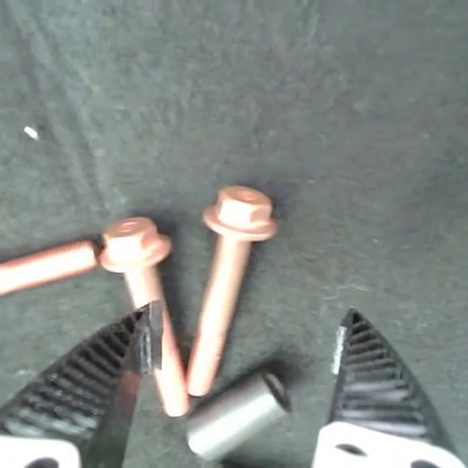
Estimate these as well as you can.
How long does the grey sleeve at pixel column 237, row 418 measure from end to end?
0.041 meters
